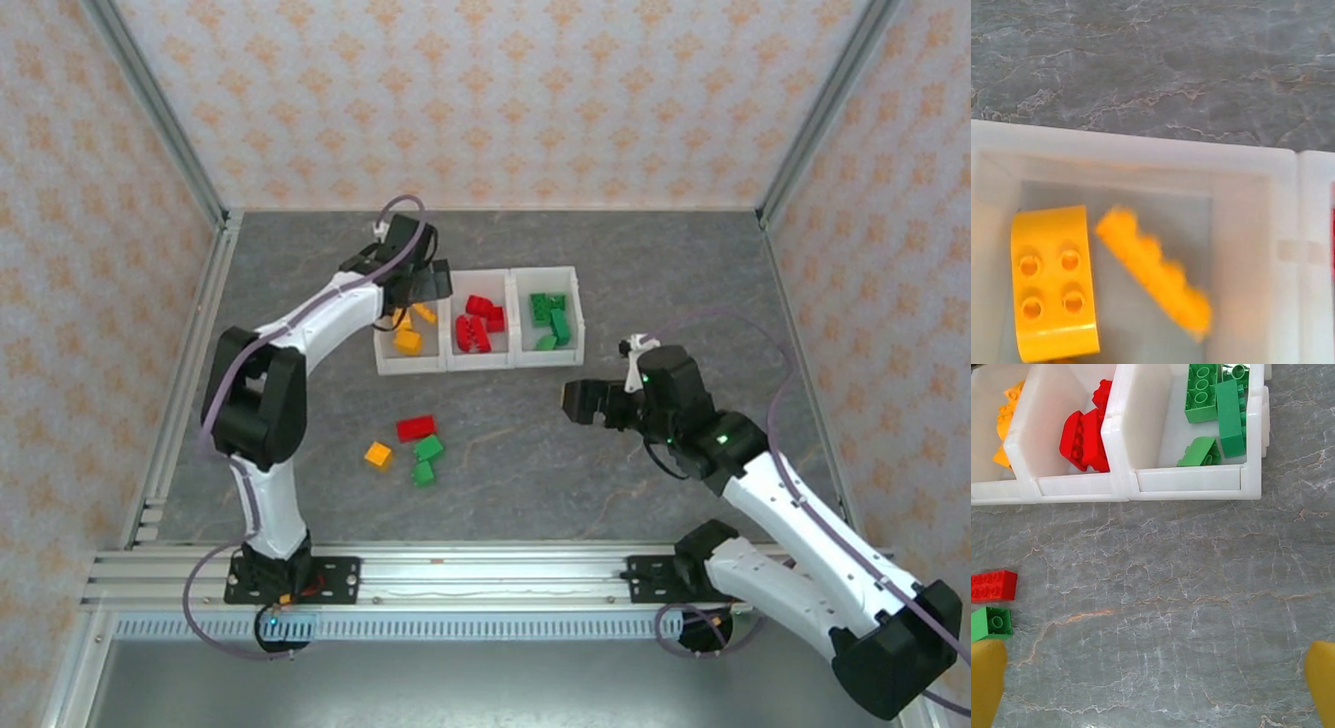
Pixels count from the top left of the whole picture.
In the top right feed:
**Question:** Give me the width of the long orange brick near (1154,271), please. [meters] Tell me briefly.
**Answer:** Approximately 0.018 m.

**Question:** The long orange brick near (1154,271), length end to end in meters? Tell me briefly.
**Answer:** around 0.071 m

**Question:** Camera distance of the long orange brick near (1154,271) in meters? Tell me briefly.
**Answer:** I'd say 0.180 m.

